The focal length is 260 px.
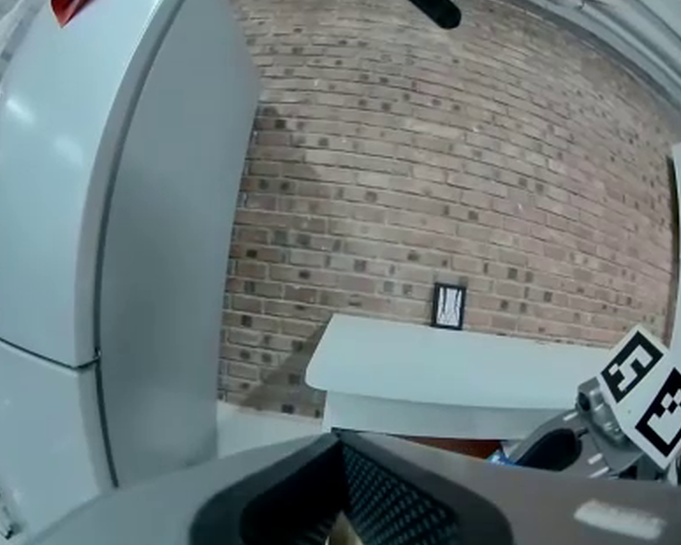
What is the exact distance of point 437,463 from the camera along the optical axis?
70 millimetres

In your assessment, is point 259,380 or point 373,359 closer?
point 373,359

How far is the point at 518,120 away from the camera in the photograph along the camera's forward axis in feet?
2.925

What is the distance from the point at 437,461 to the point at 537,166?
1203mm

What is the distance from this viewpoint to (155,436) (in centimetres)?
44.1

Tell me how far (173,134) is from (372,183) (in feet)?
2.010

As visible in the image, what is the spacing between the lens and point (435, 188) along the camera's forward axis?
0.881 meters

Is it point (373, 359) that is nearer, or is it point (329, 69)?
point (373, 359)

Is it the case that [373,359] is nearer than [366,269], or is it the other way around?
[373,359]

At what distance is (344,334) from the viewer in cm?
54.6

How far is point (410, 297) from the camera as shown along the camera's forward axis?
34.12 inches

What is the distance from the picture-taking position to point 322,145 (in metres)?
0.885

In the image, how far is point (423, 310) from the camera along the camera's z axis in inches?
34.05

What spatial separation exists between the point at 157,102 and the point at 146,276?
316 mm

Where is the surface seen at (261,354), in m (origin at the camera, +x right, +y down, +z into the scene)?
(-0.274, 0.279, 0.857)

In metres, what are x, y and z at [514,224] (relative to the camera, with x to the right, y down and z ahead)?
(0.634, -0.190, 0.877)

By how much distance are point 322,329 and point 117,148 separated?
28.52 inches

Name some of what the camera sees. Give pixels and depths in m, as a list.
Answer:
- grey fridge [99, 213]: 0.290 m
